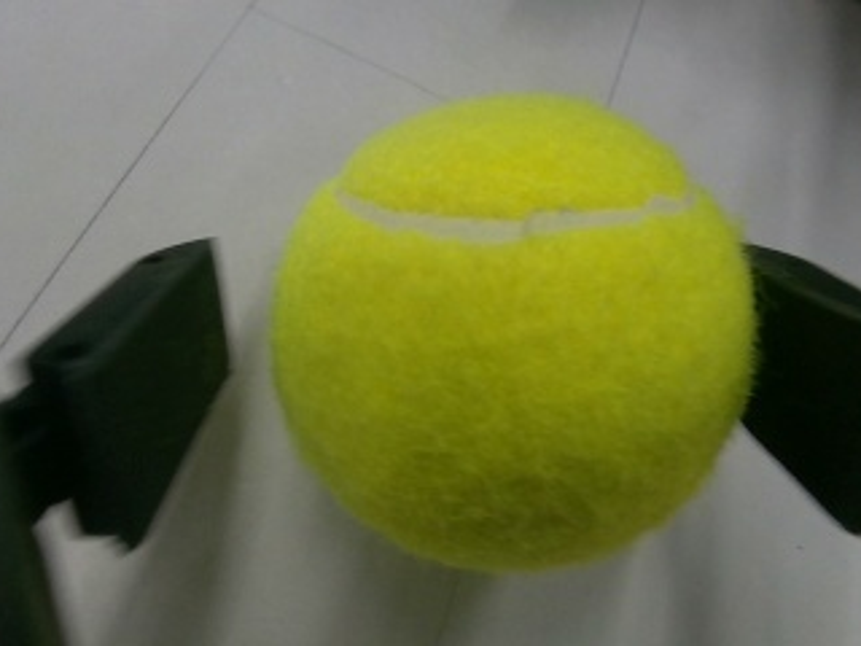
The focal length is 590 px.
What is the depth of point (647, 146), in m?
0.065
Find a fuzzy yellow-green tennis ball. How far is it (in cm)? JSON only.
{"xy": [512, 302], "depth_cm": 5.8}
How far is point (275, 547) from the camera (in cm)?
10.2
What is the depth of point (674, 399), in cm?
6.1
